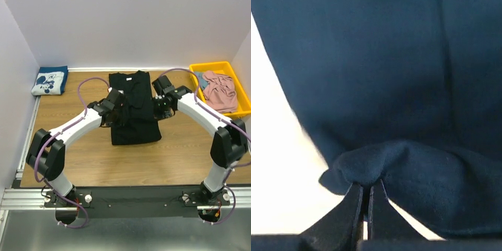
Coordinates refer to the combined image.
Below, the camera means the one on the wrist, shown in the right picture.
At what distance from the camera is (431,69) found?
204mm

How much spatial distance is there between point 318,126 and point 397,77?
0.213 ft

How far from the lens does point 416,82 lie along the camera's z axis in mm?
206

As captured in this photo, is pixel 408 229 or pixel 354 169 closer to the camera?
pixel 408 229

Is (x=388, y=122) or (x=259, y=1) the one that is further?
(x=388, y=122)

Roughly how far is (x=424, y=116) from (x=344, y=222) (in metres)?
0.140

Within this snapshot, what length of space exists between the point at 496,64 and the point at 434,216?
0.115 m

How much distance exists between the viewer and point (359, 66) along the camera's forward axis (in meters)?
0.198

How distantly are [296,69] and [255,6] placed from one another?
4.2 centimetres

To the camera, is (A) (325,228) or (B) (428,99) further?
(B) (428,99)

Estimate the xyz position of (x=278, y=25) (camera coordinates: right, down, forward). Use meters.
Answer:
(-0.060, -0.061, 0.185)

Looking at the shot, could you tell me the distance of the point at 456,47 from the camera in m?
0.200

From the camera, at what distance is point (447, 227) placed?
18.6 centimetres

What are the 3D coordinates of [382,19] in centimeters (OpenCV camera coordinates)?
(0.4, -6.7, 19.0)

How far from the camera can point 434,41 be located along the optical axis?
7.82 inches

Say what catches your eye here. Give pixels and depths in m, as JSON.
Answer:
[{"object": "black t-shirt", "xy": [438, 78], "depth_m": 0.207}]

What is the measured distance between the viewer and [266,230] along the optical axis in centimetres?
23.9

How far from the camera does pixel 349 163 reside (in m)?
0.142
